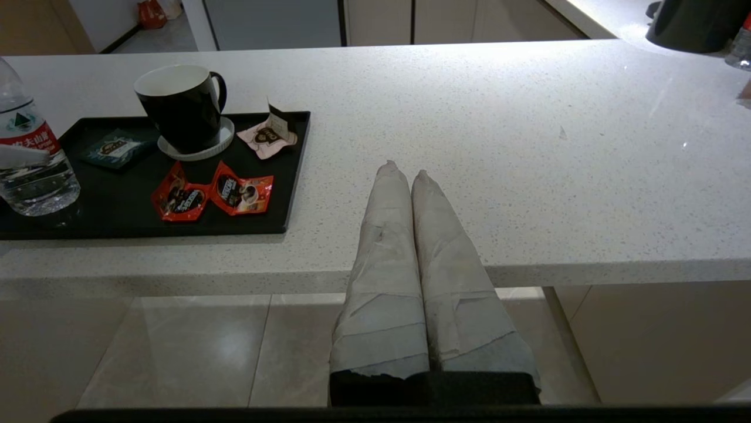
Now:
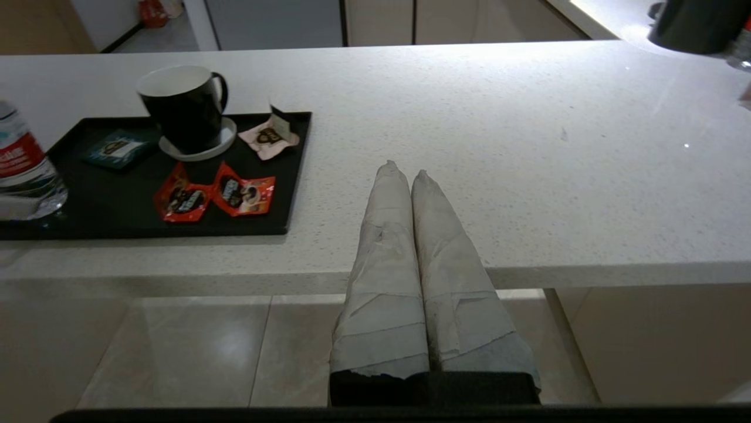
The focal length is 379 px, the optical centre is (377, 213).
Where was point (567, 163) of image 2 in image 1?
[565, 161]
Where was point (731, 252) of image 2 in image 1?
[730, 249]
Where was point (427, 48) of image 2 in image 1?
[425, 48]
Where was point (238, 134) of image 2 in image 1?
[236, 133]
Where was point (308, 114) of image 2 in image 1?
[307, 113]
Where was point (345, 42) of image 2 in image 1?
[344, 42]
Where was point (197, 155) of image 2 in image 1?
[195, 154]
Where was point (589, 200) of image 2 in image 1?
[588, 198]
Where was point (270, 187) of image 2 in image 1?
[268, 186]
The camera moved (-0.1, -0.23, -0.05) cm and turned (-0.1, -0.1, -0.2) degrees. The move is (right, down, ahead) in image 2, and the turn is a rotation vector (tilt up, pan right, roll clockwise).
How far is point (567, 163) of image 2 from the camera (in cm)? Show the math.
Match in image 1: (565, 161)
Lens distortion: small
Without the rotation = (565, 161) rotated by (0.1, 0.1, 0.2) degrees = (566, 161)
Parallax in y = 161 - 163 = -2 px, too small to triangulate
Estimated depth ≈ 47.0 cm
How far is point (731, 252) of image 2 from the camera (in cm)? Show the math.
Match in image 1: (730, 249)
Lens distortion: small
Without the rotation = (730, 249) rotated by (0.1, 0.1, 0.2) degrees = (731, 250)
Parallax in y = 250 - 252 = -2 px, too small to triangulate
Estimated depth ≈ 36.9 cm
